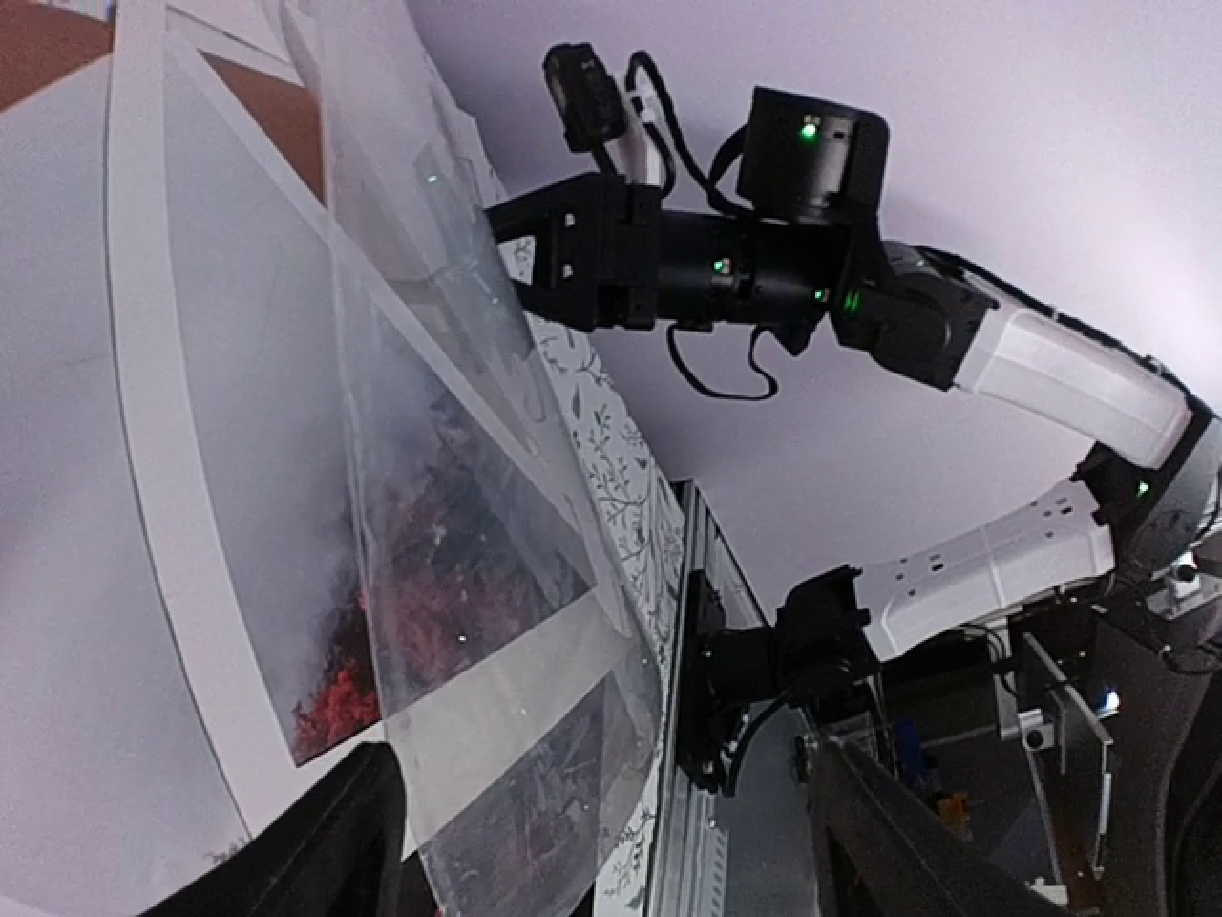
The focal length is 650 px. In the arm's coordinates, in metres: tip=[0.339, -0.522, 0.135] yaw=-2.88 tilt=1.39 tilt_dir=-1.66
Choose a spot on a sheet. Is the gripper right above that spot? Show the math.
Sheet: pixel (516, 709)
Spot straight below the gripper: (196, 783)
Offset right in the image ≈ 0.148 m
Offset up in the image ≈ 0.077 m
Image right, in the arm's axes = (cos(yaw), sin(yaw)) = (cos(-2.88), sin(-2.88)) = (-0.966, -0.259)
Image up, in the arm's axes = (-sin(yaw), cos(yaw)) = (0.259, -0.966)
Move = offset right · image right + offset up · image up = 0.148 · (-0.966, -0.259) + 0.077 · (0.259, -0.966) = (-0.123, -0.113) m
New position = tip + move = (0.339, -0.522) + (-0.123, -0.113) = (0.216, -0.635) m
Length of the move = √((-0.123)² + (-0.113)²) = 0.167 m
Lined up (within 0.02 m)? 0.167 ≥ 0.02, so no
